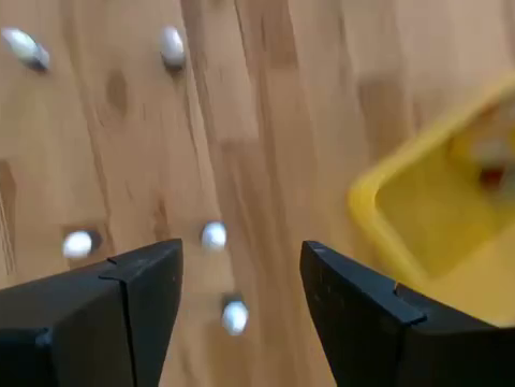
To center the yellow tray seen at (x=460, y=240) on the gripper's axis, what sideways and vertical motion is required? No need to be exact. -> Shift 8 in to the right and 3 in down.
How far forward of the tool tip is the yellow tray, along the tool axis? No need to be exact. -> Approx. 7 in.
